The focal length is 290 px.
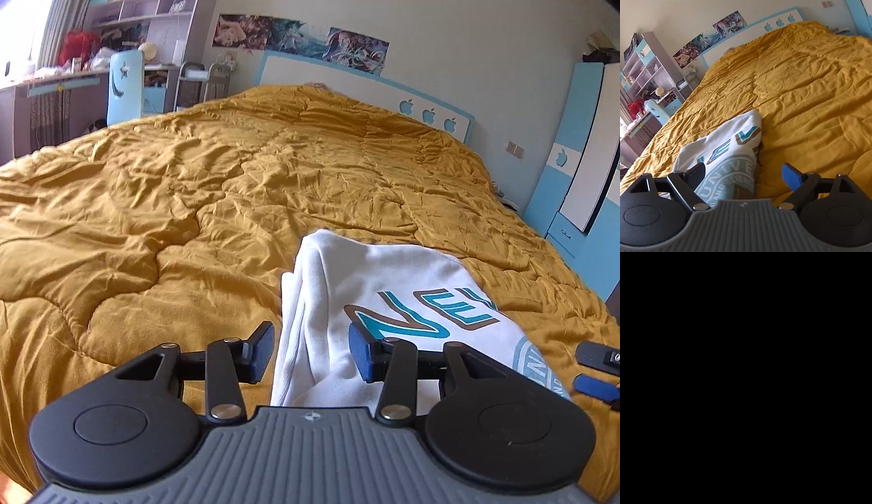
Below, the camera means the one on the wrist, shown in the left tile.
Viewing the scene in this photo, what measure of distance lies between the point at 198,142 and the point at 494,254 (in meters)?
0.709

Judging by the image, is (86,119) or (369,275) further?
(86,119)

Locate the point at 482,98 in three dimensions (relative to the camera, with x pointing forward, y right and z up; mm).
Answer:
(1592, 1233, 1154)

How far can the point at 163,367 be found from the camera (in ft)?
0.247

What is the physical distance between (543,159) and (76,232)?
2716mm

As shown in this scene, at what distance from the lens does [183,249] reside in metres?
0.263

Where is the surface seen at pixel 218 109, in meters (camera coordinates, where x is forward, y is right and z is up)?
(1.125, -0.417, 0.668)

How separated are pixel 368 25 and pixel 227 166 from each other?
5.812ft

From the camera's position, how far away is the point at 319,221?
0.430 meters

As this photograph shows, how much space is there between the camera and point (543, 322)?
0.329m

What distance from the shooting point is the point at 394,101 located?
167.2 cm

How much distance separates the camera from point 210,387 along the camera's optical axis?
6.9cm

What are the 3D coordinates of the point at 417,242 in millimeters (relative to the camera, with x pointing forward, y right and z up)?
(460, 176, 27)

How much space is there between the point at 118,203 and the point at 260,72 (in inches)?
70.99

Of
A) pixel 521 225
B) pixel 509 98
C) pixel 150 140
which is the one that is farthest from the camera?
pixel 509 98

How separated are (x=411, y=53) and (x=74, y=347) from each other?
7.121 ft

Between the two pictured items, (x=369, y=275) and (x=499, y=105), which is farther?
(x=499, y=105)

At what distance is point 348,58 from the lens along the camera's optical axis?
159.3 cm

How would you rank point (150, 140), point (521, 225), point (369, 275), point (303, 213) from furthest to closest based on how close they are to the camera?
1. point (521, 225)
2. point (150, 140)
3. point (303, 213)
4. point (369, 275)

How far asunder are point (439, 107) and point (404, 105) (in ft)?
0.829

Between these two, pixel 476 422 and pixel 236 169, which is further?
pixel 236 169

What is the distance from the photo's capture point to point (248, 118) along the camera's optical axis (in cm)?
113.2

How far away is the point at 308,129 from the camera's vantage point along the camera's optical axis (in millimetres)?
1258
